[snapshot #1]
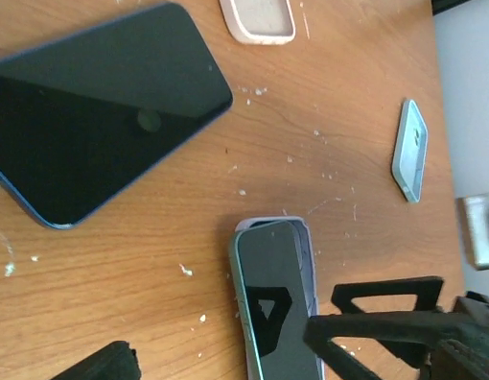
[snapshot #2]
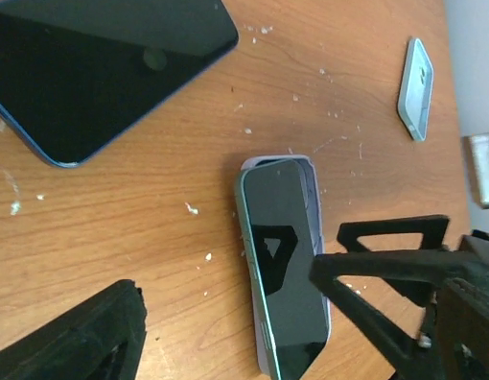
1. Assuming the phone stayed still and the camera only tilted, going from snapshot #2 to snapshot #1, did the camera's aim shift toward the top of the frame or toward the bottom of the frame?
toward the top of the frame
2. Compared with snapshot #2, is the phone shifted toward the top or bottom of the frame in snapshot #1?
bottom
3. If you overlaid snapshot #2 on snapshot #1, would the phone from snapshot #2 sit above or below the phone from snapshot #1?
above
